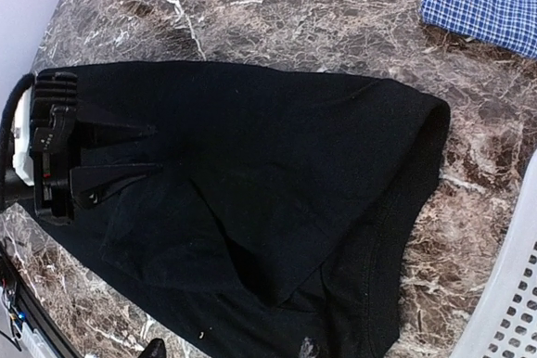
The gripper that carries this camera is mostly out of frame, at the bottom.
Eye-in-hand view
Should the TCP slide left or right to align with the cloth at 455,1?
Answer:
right
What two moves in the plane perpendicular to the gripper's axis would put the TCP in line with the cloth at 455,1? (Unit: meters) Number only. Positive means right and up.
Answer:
0.17, 0.14
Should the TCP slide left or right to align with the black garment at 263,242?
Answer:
right
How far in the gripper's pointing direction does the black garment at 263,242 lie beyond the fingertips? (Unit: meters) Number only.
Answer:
0.14
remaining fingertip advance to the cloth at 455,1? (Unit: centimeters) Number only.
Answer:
15
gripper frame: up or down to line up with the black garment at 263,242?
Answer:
down
